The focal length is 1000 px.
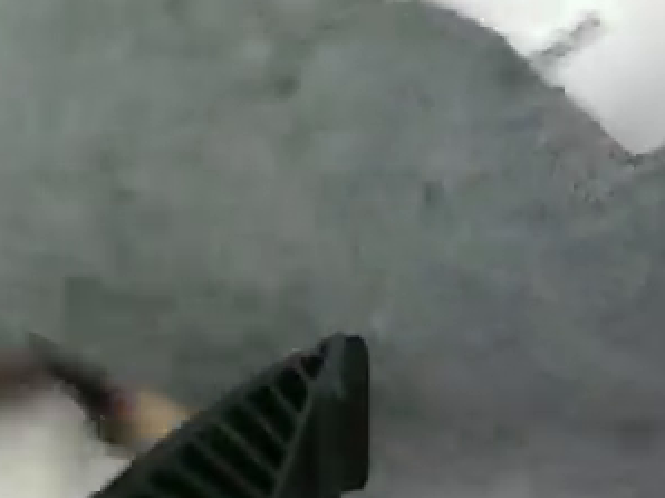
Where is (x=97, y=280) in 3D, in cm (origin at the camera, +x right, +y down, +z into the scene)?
(-5.0, 0.7, 22.4)

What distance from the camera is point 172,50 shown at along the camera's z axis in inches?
7.57

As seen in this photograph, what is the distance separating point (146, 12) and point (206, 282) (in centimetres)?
6.0

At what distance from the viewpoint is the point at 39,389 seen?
0.243 meters

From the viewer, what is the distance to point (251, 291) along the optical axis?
0.220 m

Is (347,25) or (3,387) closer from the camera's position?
(347,25)

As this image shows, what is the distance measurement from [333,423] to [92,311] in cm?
12.2

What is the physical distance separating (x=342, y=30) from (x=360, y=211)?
3.9cm

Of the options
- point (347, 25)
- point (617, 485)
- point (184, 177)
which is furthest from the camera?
point (617, 485)

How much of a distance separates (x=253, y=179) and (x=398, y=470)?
83 mm

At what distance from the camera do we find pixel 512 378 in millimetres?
221

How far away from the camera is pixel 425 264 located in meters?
0.209

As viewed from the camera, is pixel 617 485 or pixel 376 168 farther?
pixel 617 485

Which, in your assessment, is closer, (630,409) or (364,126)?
(364,126)

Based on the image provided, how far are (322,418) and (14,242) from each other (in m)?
0.124

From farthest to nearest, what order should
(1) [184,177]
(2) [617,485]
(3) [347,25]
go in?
(2) [617,485], (1) [184,177], (3) [347,25]

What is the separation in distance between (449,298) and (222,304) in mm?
50

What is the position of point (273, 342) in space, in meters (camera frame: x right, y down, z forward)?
(-0.013, 0.021, 0.227)

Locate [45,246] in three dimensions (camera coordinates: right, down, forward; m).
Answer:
(-0.060, -0.001, 0.222)

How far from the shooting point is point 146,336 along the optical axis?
9.10 inches

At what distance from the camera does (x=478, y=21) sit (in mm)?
178

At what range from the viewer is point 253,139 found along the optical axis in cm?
20.0

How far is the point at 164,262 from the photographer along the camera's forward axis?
0.720 feet
